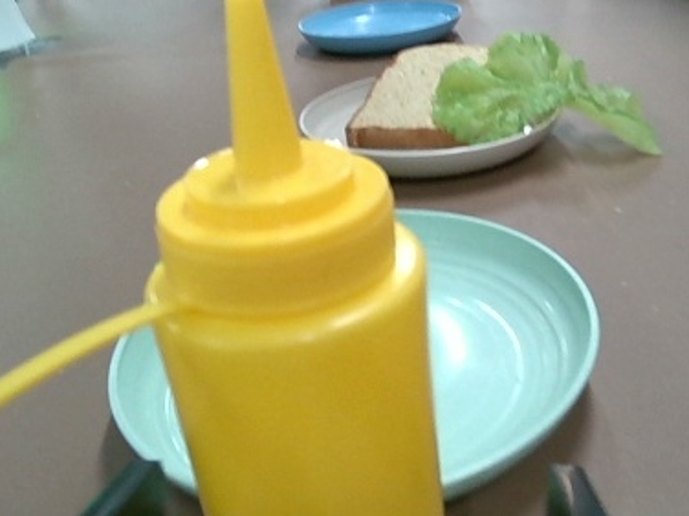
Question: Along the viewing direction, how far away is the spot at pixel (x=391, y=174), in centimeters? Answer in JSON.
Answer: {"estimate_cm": 47.6}

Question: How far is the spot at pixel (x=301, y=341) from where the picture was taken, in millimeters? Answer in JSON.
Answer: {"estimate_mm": 103}

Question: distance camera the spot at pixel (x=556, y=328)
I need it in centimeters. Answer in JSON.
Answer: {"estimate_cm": 29.8}

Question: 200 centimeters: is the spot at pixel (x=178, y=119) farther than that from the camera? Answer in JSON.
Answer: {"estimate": false}

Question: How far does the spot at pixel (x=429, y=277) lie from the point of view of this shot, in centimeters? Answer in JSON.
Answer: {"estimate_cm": 35.7}

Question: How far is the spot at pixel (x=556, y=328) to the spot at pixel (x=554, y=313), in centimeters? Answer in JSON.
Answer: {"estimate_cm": 1.0}

